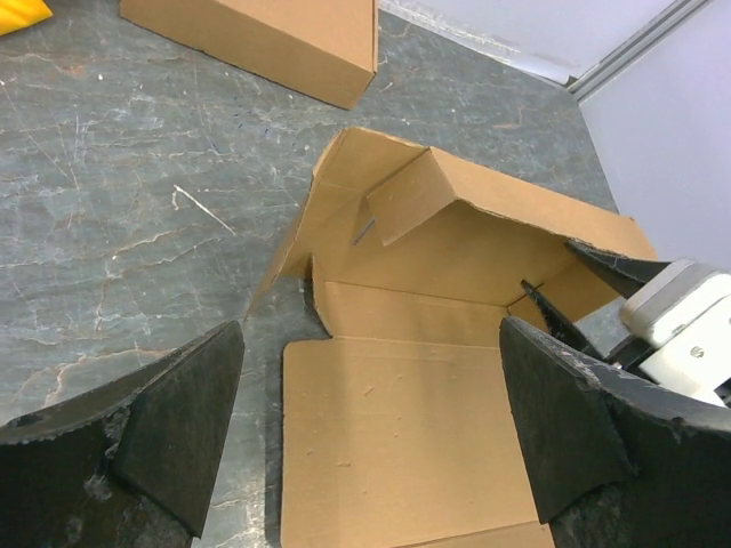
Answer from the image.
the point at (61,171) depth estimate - 35.6 cm.
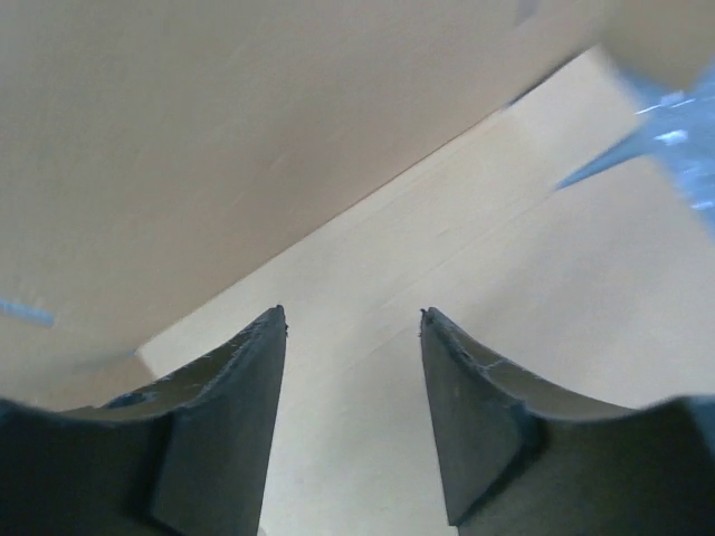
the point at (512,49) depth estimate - 22.1 cm.
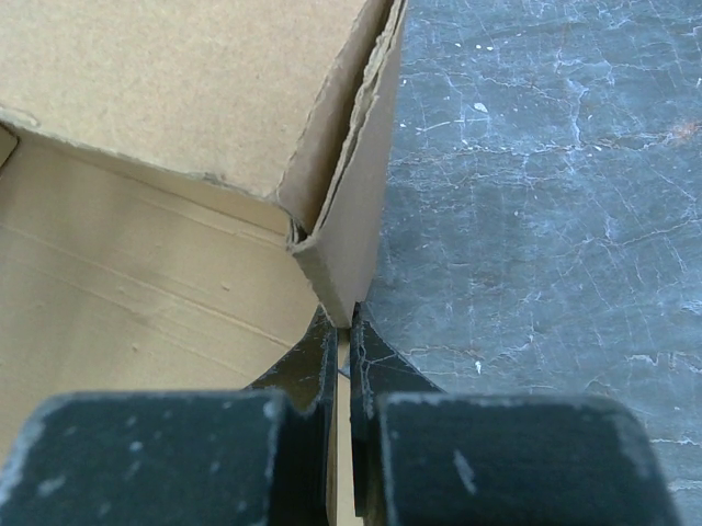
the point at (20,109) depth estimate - 7.6 cm.
